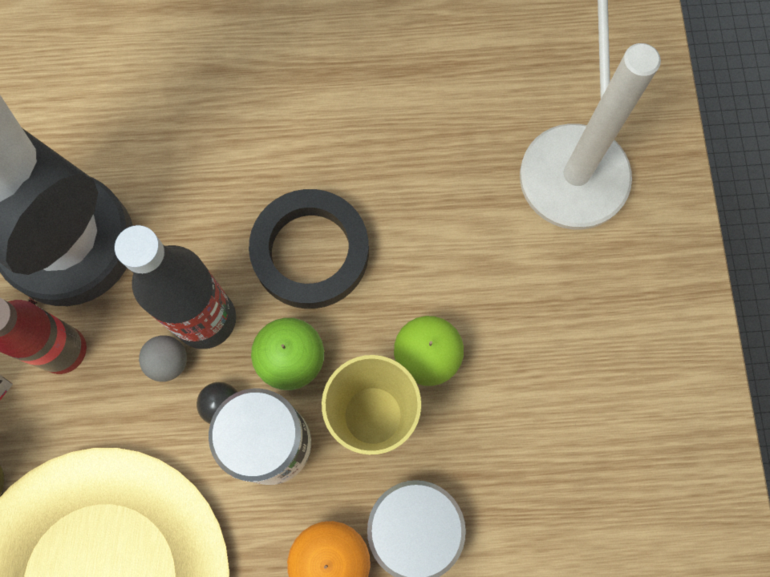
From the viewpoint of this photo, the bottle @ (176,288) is 64.6 centimetres away.
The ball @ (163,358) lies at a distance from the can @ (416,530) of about 27.0 centimetres.
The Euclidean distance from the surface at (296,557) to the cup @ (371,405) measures 15.4 centimetres.
